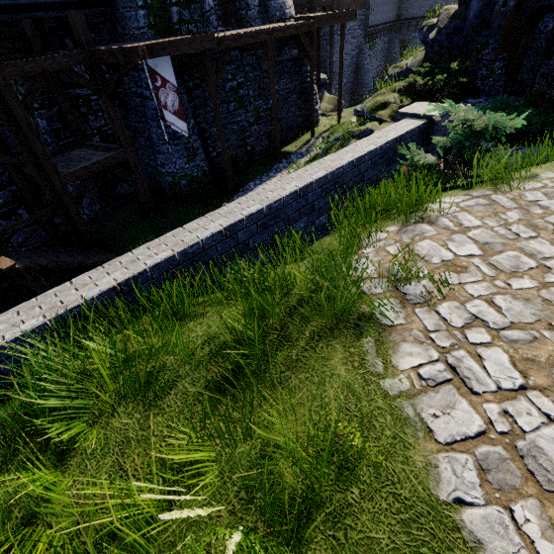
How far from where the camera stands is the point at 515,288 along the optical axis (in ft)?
9.37

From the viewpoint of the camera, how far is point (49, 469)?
2004mm

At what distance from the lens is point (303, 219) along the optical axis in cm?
545

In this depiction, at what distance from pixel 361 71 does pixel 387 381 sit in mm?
40703

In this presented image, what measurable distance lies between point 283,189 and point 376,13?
3999 centimetres

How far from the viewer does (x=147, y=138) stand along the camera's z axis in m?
15.6

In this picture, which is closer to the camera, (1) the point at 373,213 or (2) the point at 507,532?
(2) the point at 507,532

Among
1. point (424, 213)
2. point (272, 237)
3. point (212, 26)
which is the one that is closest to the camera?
point (424, 213)

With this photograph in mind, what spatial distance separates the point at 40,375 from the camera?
7.26ft

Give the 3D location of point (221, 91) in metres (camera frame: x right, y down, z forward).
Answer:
(-2.80, -9.23, 16.30)

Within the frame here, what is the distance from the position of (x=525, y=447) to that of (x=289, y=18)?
21.7 meters

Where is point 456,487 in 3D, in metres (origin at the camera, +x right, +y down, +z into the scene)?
(1.00, 1.17, 1.71)

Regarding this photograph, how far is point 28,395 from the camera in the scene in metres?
2.31

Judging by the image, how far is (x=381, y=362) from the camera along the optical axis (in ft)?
7.79

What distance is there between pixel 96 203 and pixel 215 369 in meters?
16.2

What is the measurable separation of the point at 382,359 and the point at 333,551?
4.12 ft

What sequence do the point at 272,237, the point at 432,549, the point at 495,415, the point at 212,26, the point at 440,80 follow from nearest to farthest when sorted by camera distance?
the point at 432,549 < the point at 495,415 < the point at 272,237 < the point at 440,80 < the point at 212,26

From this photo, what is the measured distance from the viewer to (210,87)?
1317 centimetres

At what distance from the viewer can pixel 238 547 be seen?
5.17ft

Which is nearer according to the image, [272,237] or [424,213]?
[424,213]

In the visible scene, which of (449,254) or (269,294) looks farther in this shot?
(449,254)

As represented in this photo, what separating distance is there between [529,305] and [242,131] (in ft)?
58.1

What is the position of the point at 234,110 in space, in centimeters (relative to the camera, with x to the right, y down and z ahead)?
(-223, -878, 1721)
